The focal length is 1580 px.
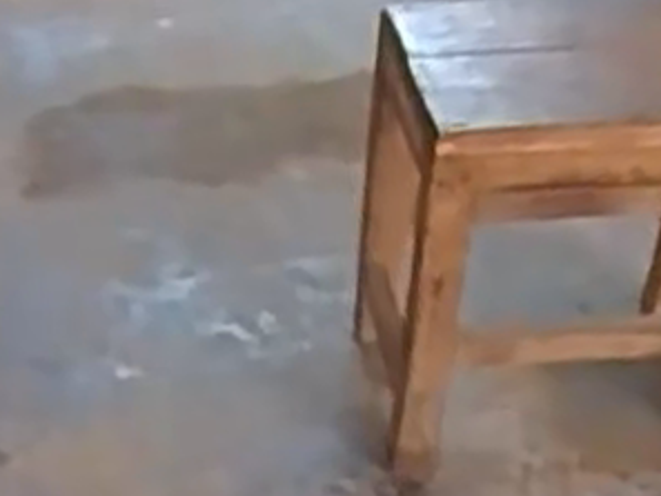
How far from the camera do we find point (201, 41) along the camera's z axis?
1647 mm

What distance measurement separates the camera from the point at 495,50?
108.0cm

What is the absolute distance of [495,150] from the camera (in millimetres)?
992

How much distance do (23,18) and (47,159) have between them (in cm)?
24.2

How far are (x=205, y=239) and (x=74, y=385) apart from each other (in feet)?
0.644

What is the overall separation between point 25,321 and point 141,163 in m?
0.248

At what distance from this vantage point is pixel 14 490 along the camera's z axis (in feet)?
3.630

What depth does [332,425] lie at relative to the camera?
3.909ft

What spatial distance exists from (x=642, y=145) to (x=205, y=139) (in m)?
0.586

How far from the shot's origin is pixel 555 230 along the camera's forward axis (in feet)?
4.265

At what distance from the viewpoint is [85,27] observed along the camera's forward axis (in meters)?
1.650

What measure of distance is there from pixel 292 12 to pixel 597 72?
26.92 inches

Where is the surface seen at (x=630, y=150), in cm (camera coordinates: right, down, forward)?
(18.5, -6.1, 100.3)

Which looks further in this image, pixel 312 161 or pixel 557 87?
pixel 312 161

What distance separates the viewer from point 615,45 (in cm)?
107.9

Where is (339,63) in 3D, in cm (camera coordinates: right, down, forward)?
(0.8, -18.4, 158.5)

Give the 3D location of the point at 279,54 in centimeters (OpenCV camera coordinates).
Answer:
(-5.3, -19.9, 162.8)

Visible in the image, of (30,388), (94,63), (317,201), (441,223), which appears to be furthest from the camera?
(94,63)

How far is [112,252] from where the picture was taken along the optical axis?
1.340 meters

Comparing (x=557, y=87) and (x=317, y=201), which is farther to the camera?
(x=317, y=201)

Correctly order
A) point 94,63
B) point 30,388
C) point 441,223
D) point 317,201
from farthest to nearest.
1. point 94,63
2. point 317,201
3. point 30,388
4. point 441,223

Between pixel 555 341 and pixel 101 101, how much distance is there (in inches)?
24.17

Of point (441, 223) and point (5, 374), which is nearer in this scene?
point (441, 223)
